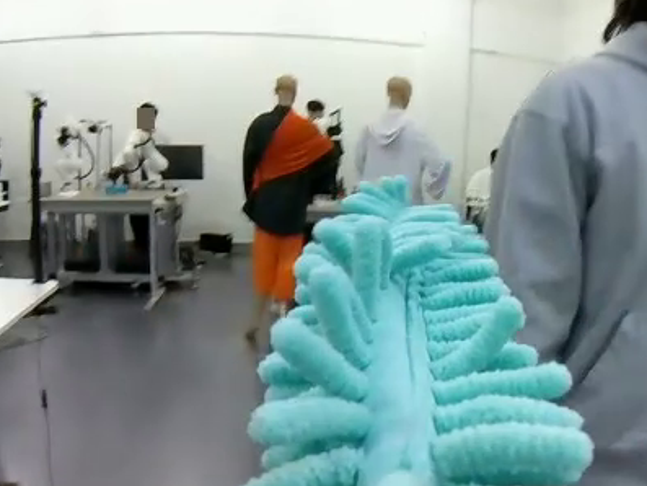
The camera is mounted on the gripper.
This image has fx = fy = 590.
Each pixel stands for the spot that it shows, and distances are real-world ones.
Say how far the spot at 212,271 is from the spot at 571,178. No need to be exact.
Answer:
5.0 metres
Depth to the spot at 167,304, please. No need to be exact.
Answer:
4.3 metres
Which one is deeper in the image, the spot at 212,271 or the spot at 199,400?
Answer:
the spot at 212,271
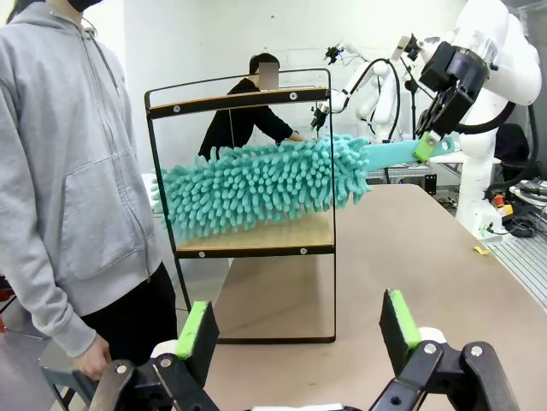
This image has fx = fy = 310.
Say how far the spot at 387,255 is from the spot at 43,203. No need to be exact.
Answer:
0.6 metres
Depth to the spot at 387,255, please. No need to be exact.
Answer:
0.6 metres
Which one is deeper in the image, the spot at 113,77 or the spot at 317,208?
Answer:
the spot at 113,77
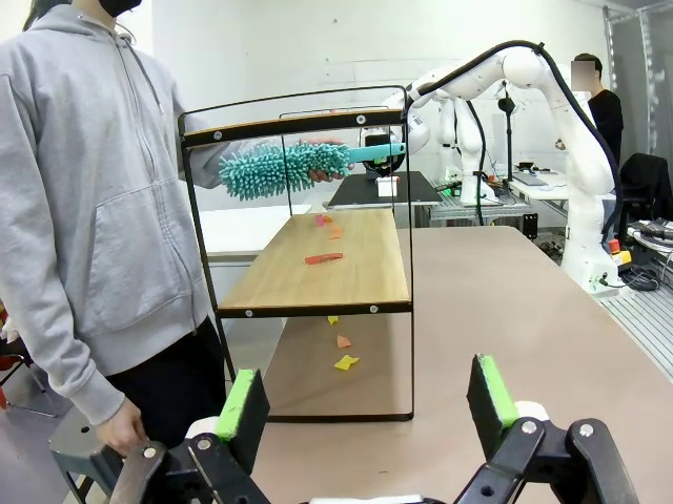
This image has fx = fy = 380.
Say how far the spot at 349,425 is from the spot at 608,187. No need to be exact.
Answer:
0.9 metres
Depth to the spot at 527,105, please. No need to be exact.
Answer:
3.3 metres
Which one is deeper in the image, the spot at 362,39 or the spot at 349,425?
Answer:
the spot at 362,39
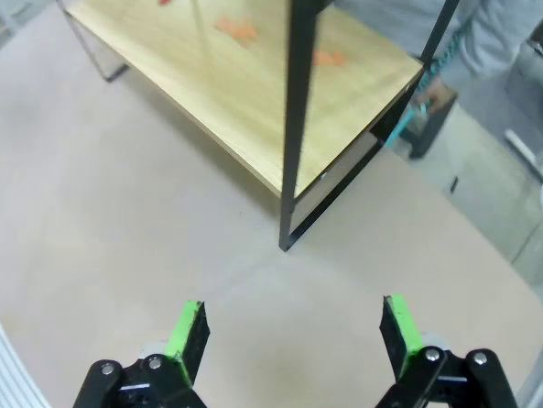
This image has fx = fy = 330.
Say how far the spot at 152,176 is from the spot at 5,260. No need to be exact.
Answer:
0.3 metres
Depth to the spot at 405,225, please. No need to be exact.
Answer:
0.4 metres
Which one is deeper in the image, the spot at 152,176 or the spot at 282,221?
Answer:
the spot at 152,176
